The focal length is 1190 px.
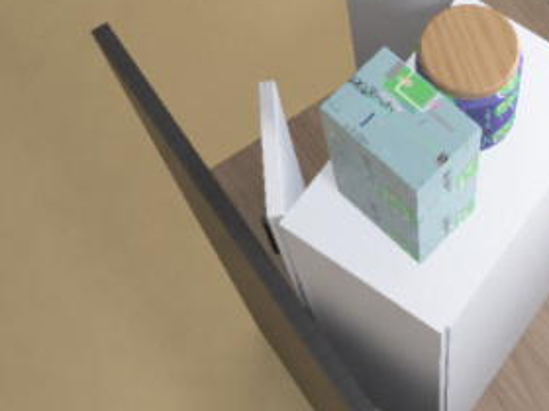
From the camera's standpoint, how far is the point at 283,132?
1076 millimetres

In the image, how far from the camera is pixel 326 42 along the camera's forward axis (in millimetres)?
2690

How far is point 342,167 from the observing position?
3.006 ft

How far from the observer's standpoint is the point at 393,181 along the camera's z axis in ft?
2.720

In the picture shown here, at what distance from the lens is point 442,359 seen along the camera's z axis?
103.5 cm

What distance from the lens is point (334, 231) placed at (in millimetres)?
980

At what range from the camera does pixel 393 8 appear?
113.8 cm

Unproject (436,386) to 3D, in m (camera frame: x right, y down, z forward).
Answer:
(0.156, 0.176, 1.152)

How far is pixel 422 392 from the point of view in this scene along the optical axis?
1231 millimetres
